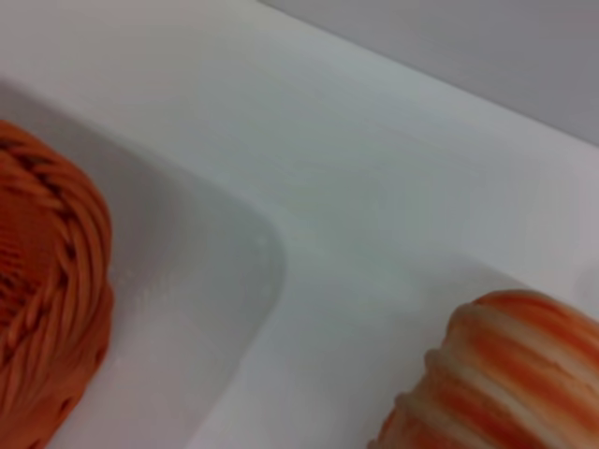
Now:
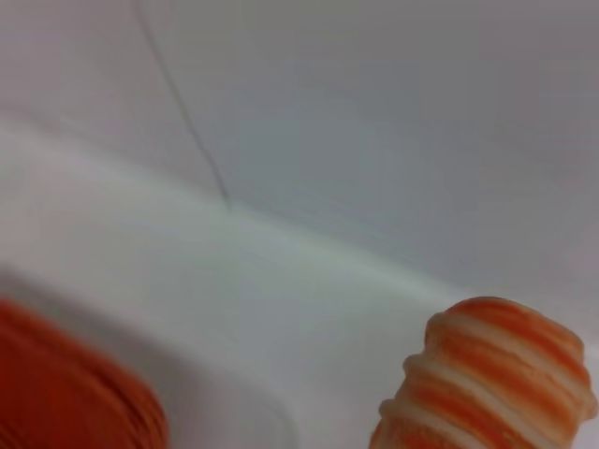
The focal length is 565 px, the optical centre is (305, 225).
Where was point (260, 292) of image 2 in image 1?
[255, 126]
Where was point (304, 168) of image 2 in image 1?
out of view
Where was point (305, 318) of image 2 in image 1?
[308, 160]
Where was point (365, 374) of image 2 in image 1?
[377, 228]
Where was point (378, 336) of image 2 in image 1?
[395, 185]
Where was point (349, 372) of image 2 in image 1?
[358, 225]
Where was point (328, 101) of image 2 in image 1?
out of view
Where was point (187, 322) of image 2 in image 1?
[165, 155]
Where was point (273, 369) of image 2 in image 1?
[267, 216]
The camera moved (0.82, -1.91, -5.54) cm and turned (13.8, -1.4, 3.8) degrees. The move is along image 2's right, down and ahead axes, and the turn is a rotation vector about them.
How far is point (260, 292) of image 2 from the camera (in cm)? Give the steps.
Match in image 1: (255, 126)
Lens distortion: small
With the camera's turn undone = (255, 126) rotated by (-13.8, 1.4, -3.8) degrees = (268, 266)
Parallax in y = 266 - 292 = -26 px
Pixels from centre = 266 - 225 = 41 px
Depth = (focal length · move down - pixels from centre · move ahead) / parallax = (565 · (-1.91) - 41 · (-5.54)) / (-26) = (-1079.15 - (-227.14)) / (-26) = -852.01 / (-26) = 32.8 cm
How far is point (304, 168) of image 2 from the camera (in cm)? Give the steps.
Match in image 1: out of view, so can't triangulate
Estimated depth ≈ 33.5 cm
